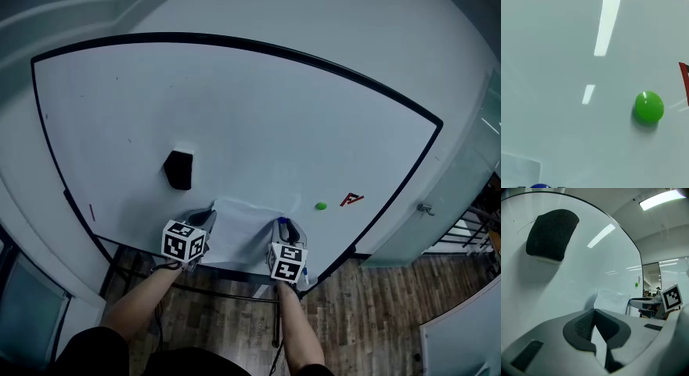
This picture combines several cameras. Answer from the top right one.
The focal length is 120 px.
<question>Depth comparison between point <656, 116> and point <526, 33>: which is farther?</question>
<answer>point <526, 33></answer>
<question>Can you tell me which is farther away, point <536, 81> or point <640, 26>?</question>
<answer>point <640, 26></answer>
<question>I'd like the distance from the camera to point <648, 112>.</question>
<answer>~0.125 meters</answer>
